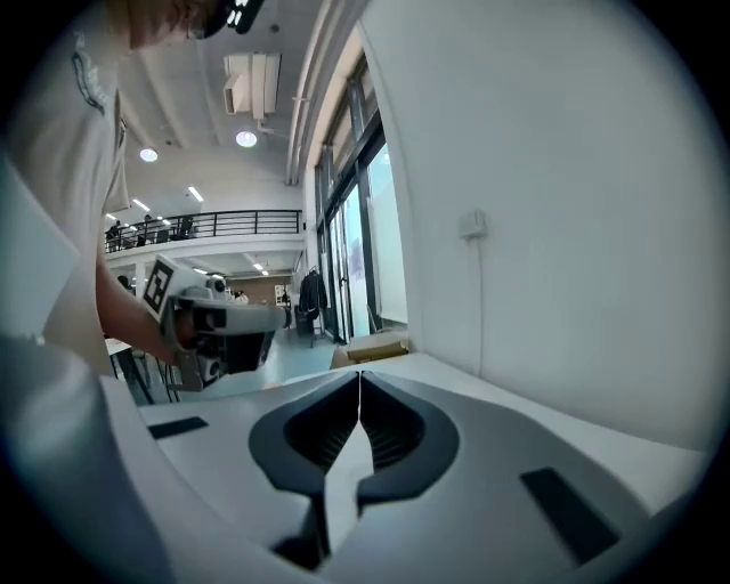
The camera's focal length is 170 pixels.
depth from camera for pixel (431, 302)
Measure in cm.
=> 69.7 cm from the camera.
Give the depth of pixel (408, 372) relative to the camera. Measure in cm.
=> Around 57.9 cm.
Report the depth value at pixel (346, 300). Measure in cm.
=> It's about 261.6 cm away.
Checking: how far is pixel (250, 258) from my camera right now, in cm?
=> Pixel (250, 258) sits about 443.9 cm away.
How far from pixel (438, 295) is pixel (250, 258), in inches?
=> My estimate is 209.0 in.
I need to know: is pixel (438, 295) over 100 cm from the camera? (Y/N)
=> N
